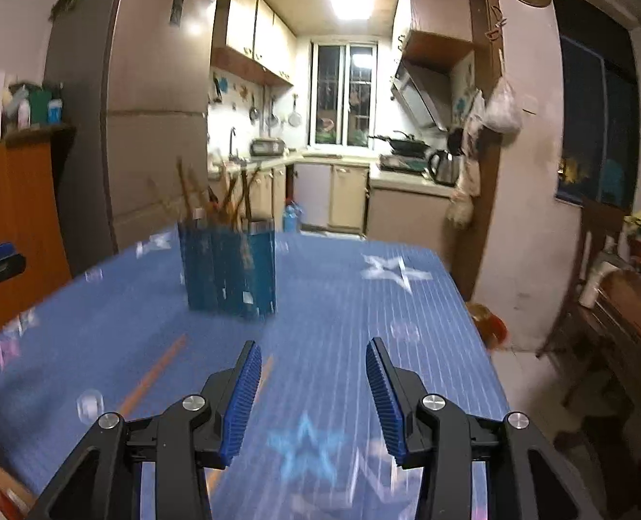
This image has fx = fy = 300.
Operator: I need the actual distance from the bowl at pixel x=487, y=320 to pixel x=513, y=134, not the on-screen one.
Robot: 33.8 in
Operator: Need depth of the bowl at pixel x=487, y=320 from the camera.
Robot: 45.8 in
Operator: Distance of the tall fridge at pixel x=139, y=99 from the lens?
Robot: 30.1 in
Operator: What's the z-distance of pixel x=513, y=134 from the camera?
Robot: 41.5 in
